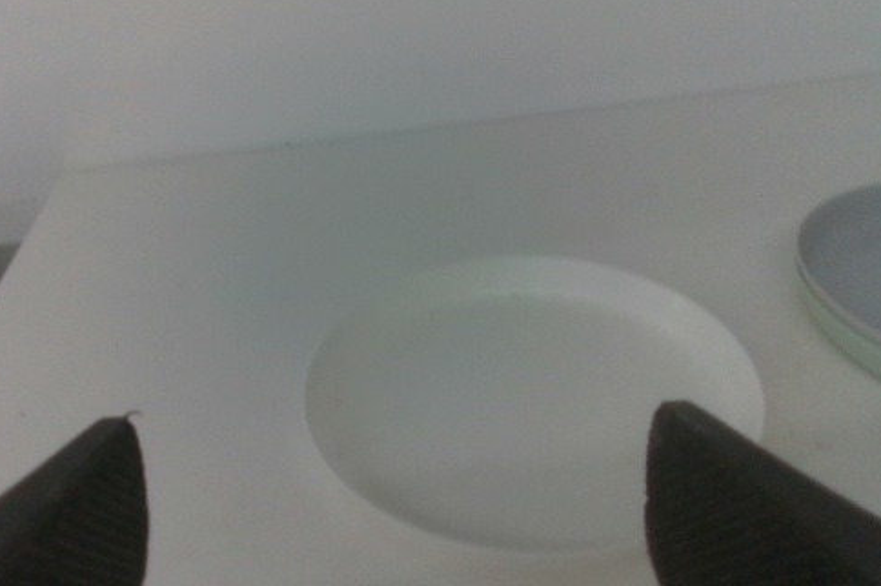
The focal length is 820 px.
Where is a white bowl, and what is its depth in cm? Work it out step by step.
Pixel: (534, 395)
Opposite edges: (304, 403), (763, 403)
Size in pixels = 763 − 304 = 459 px
Physical size ≈ 17.9 cm
Distance = focal length × physical size / size in pixels = 820 × 17.9 / 459 = 32.0 cm
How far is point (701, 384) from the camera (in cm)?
34.4
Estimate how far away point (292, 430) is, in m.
0.352
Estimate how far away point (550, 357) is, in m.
0.372
